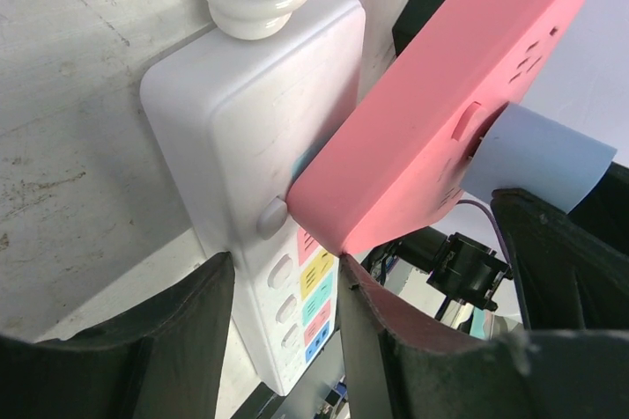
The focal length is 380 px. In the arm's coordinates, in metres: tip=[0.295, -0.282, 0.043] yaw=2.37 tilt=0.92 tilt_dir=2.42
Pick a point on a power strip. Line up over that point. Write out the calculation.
Power strip: pixel (249, 101)
Spot straight below the gripper: (265, 248)
Gap right in the picture ≈ 0.000 m
Gap up in the picture ≈ 0.066 m
Picture right, in the arm's axes = (cos(yaw), sin(yaw)) = (cos(2.37), sin(2.37)) = (-0.717, 0.697)
Picture up, in the arm's axes = (-sin(yaw), cos(yaw)) = (-0.697, -0.717)
Move = gap right · picture right + gap up · picture up = 0.000 · (-0.717, 0.697) + 0.066 · (-0.697, -0.717) = (-0.046, -0.047) m
Goal = tip + move = (0.295, -0.282) + (-0.046, -0.047) = (0.249, -0.329) m
Length of the move = √((-0.046)² + (-0.047)²) = 0.066 m
Lined up to begin with (within 0.02 m)? 0.066 ≥ 0.02, so no
